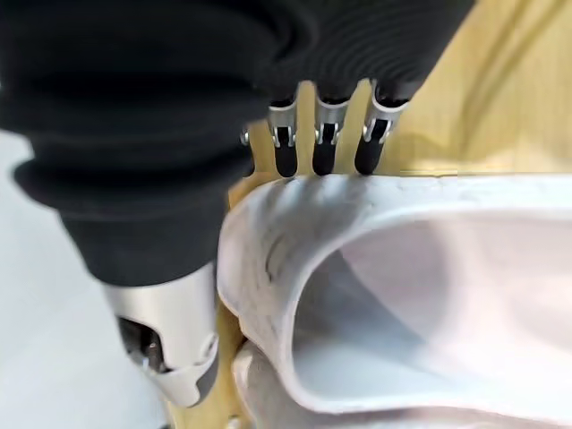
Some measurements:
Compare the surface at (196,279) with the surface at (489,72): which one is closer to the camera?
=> the surface at (196,279)
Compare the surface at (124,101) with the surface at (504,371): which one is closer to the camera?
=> the surface at (124,101)
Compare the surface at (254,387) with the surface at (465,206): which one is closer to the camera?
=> the surface at (465,206)
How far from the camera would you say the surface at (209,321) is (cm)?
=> ~6.9 cm
